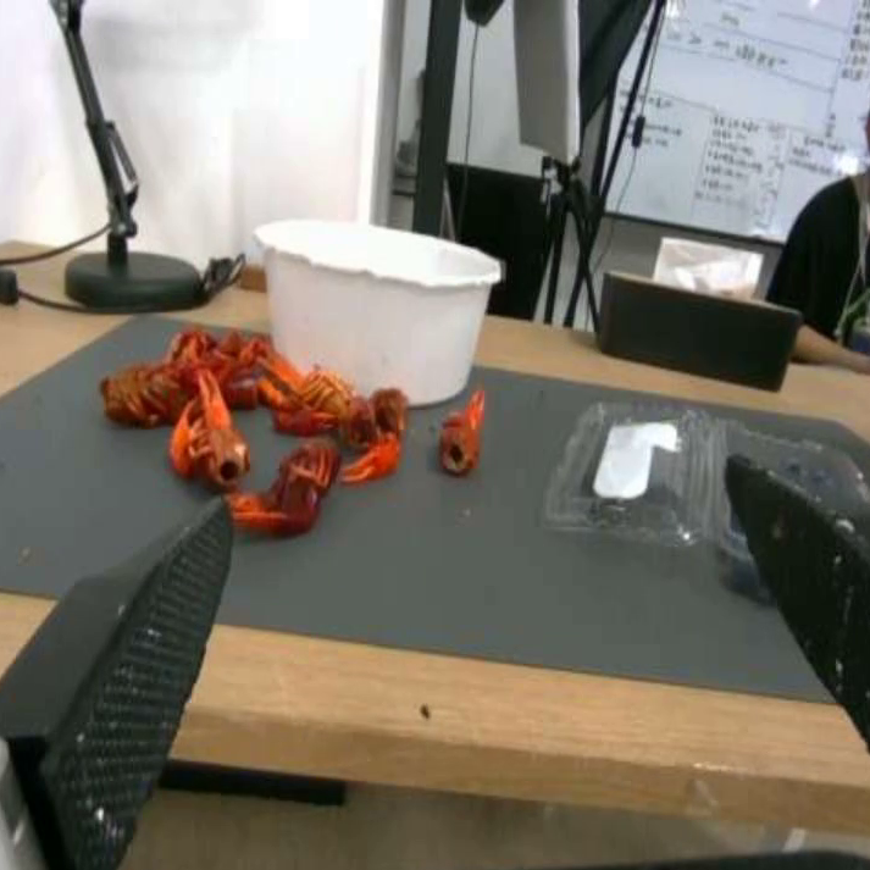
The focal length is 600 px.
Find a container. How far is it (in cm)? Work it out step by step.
Position in the image: (378, 306)
Edges: (267, 286), (479, 333)
Size in pixels = √((479 - 267)² + (333 - 286)²) = 217 px
Physical size ≈ 18.4 cm
Depth = focal length · physical size / size in pixels = 600 · 18.4 / 217 = 50.9 cm
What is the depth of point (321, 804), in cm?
115.3
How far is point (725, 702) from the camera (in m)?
0.278
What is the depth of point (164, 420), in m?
0.425
